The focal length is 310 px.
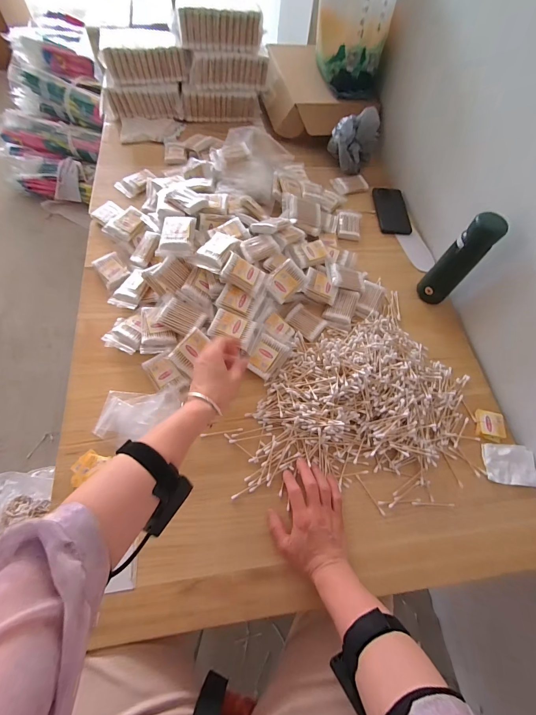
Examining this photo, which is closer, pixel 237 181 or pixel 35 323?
pixel 237 181

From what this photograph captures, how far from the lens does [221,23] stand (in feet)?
2.431

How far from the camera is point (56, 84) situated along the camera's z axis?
1.281m

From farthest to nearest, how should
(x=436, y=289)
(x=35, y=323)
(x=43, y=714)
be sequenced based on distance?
(x=35, y=323) → (x=436, y=289) → (x=43, y=714)

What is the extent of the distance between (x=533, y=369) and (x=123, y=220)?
30.90 inches

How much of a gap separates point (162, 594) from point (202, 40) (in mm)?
1149

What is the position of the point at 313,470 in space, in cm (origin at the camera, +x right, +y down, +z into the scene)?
(7.0, 17.4, 48.1)

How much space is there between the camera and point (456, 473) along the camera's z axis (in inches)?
19.51

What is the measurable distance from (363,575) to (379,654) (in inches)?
5.76

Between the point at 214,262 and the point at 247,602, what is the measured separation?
0.513 meters

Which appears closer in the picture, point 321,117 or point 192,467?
point 192,467

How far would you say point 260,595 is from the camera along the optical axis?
419mm

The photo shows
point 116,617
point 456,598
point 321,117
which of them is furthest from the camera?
point 321,117

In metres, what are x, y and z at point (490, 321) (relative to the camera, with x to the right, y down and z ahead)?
(0.408, -0.066, 0.569)

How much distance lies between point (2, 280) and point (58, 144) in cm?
66.5

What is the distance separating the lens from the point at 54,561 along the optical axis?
0.214m

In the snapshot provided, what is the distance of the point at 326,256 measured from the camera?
2.014ft

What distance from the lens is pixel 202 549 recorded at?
0.448m

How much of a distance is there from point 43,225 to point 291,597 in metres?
1.713

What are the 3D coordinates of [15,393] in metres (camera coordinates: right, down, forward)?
(-0.808, 0.114, 0.993)

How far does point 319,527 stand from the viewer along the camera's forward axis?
1.390ft

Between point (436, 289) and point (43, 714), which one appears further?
point (436, 289)

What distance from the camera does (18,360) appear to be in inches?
42.17
